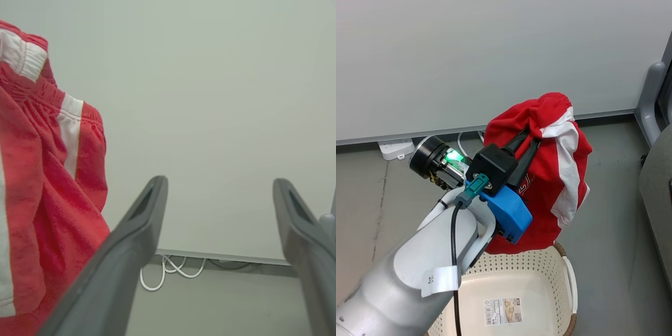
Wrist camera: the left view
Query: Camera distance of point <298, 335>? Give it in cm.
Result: 58.0cm
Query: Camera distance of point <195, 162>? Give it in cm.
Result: 69.1cm
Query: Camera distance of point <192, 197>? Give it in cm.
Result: 72.9cm
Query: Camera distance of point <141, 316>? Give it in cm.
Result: 70.0cm
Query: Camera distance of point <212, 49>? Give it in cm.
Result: 58.2cm
